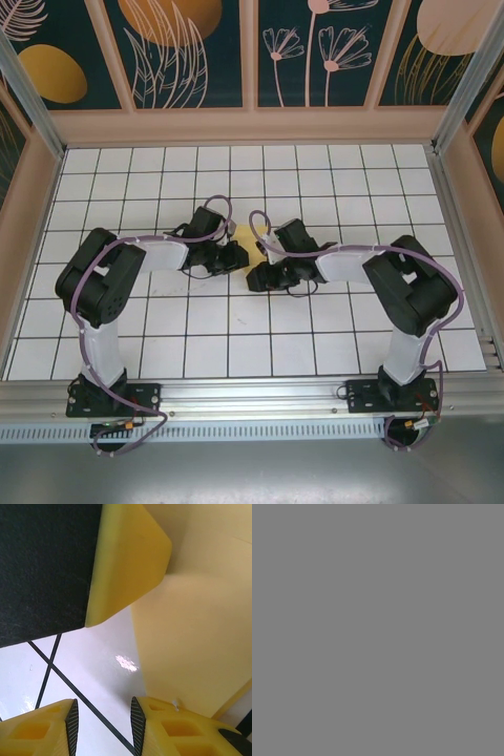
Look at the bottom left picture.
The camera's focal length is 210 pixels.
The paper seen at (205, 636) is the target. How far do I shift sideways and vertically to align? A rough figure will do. 0.04 m right, 0.04 m up.
